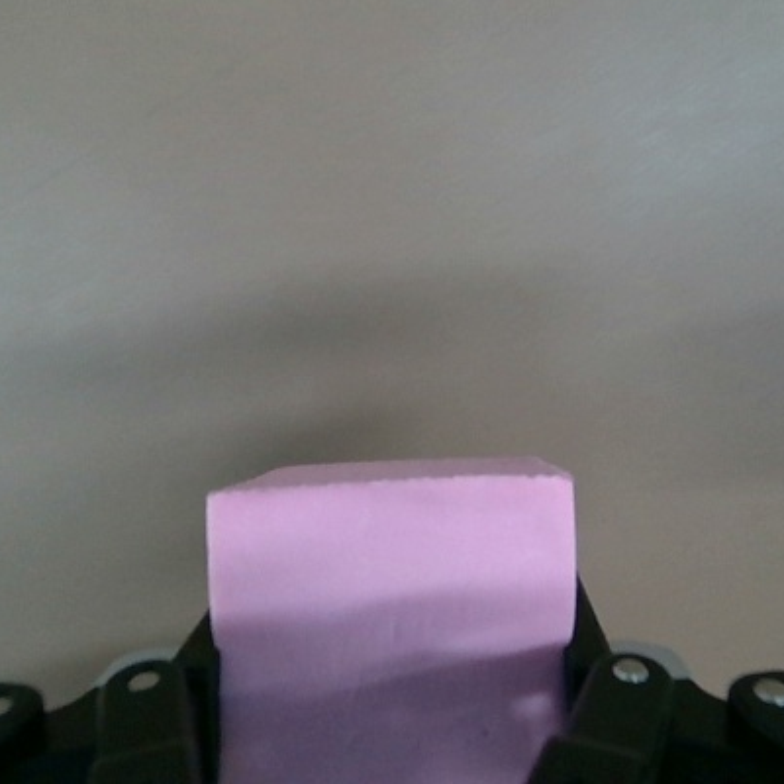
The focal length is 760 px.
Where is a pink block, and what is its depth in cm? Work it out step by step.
Position in the image: (394, 598)
Edges: (212, 621), (573, 621)
Span in the image = 573 - 212 = 361 px
Actual span ~ 5.7 cm
Distance from the camera = focal length * actual span / span in the image = 760 * 5.7 / 361 = 12.0 cm
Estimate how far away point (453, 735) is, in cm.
11.7
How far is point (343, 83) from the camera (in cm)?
30.7
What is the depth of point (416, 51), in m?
0.304
